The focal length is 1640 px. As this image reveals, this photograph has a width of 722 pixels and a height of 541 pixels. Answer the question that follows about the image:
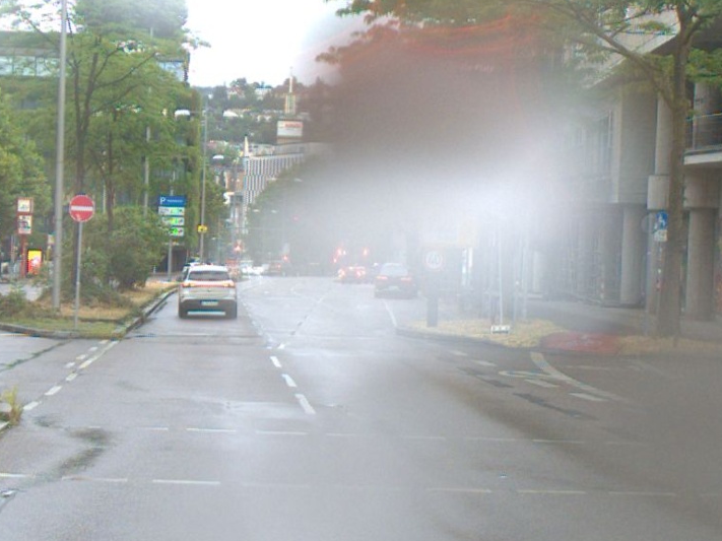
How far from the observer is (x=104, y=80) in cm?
5790

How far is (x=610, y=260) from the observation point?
74.7 m

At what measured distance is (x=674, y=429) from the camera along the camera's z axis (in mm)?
18188

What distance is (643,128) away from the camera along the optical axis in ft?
220

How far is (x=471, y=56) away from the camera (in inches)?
1741

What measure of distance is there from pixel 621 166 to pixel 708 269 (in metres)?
13.7

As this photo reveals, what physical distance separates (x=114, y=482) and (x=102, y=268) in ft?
125

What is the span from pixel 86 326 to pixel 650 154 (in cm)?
3355

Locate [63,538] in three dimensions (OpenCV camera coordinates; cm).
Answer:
(-176, 152, 963)

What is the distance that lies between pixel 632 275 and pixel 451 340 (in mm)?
30190

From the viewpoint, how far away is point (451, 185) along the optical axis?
1657 inches

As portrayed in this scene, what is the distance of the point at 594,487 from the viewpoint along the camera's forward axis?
499 inches

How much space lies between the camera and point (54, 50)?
4917cm

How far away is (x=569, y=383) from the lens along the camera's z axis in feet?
86.7

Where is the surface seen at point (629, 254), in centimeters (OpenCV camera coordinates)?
(1091, -65, 6786)

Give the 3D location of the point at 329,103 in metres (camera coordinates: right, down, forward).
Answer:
(-0.83, -4.09, 42.06)

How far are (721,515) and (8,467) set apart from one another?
543cm

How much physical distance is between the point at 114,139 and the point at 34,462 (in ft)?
150
